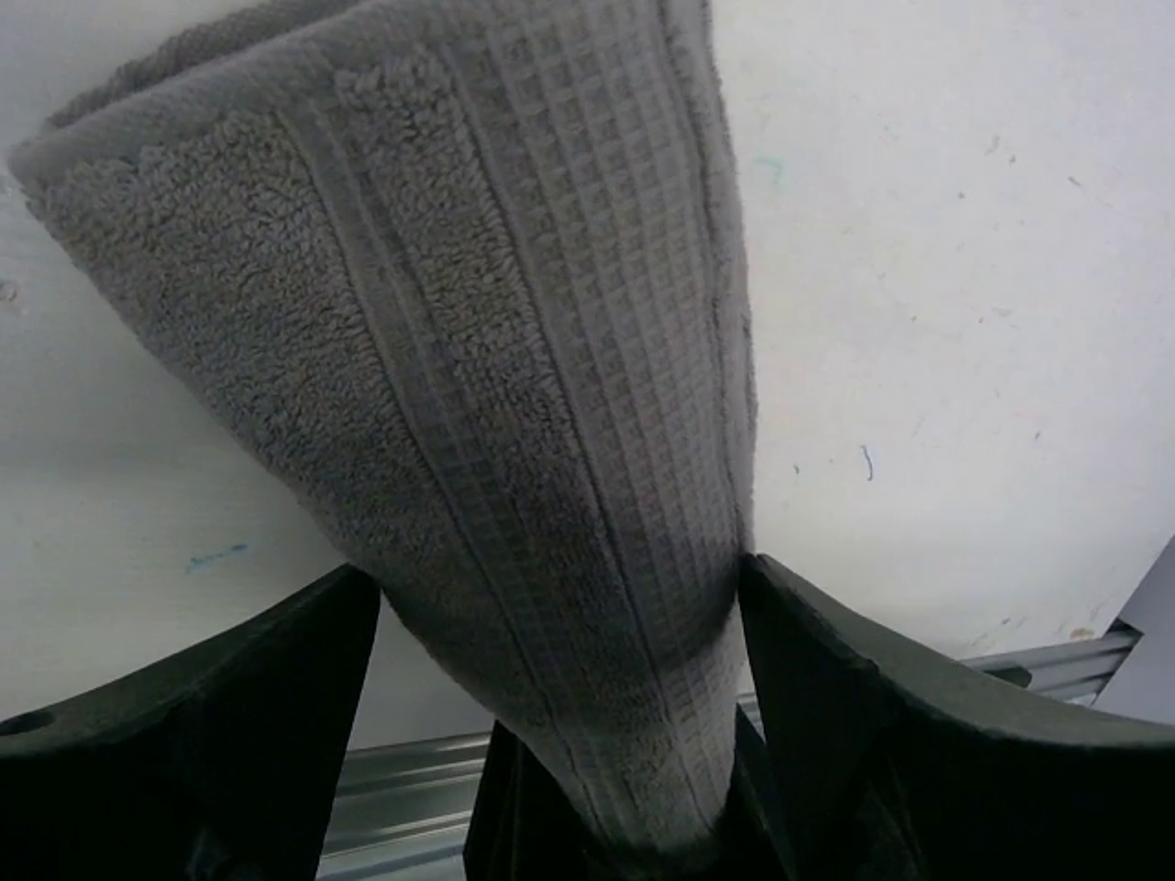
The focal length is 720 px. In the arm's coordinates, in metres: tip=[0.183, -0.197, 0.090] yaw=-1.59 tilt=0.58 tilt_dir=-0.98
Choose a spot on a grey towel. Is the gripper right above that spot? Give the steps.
Grey towel: pixel (426, 237)
Going straight down, the gripper lands at: (559, 564)
Gap right in the image ≈ -0.025 m
Gap up in the image ≈ 0.074 m
Image right, in the arm's axes = (cos(yaw), sin(yaw)) = (cos(-1.59), sin(-1.59)) = (-0.019, -1.000)
Image up, in the arm's axes = (-sin(yaw), cos(yaw)) = (1.000, -0.019)
Move = gap right × image right + gap up × image up = -0.025 × (-0.019, -1.000) + 0.074 × (1.000, -0.019) = (0.074, 0.024) m
New position = tip + move = (0.183, -0.197) + (0.074, 0.024) = (0.257, -0.173) m
Distance to move = √(0.074² + 0.024²) = 0.078 m
Lined up (within 0.02 m)? 0.078 ≥ 0.02, so no
